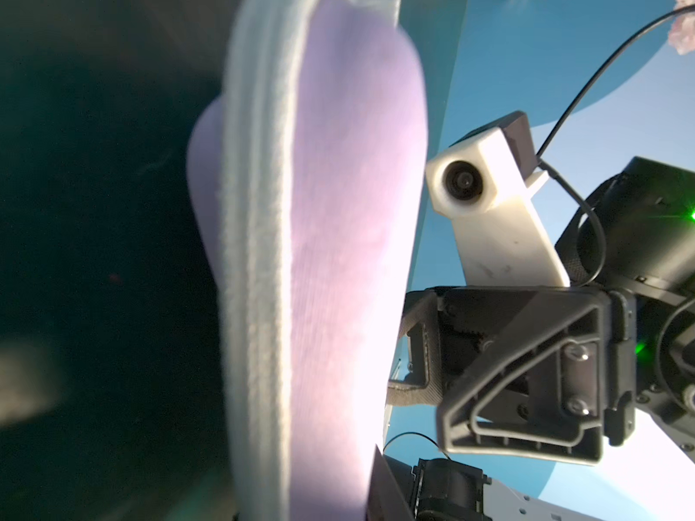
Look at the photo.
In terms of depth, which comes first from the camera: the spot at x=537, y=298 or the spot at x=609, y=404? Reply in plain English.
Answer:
Depth-wise, of the spot at x=537, y=298 and the spot at x=609, y=404, the nearer is the spot at x=609, y=404.
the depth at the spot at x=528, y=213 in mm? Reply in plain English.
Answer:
Measured from the camera, the spot at x=528, y=213 is 142 mm away.
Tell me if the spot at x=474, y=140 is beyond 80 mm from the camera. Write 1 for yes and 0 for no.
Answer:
1
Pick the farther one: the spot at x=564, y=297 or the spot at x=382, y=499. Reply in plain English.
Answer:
Comparing the spot at x=564, y=297 with the spot at x=382, y=499, the object at greater depth is the spot at x=564, y=297.
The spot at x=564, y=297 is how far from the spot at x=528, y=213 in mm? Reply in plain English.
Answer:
The actual distance between the spot at x=528, y=213 and the spot at x=564, y=297 is close to 37 mm.
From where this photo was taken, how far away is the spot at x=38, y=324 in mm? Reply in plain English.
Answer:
Relative to the camera, the spot at x=38, y=324 sits at a depth of 41 mm.
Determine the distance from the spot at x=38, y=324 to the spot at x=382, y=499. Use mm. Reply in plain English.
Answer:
Taking depth into account, the spot at x=38, y=324 and the spot at x=382, y=499 are 74 mm apart.
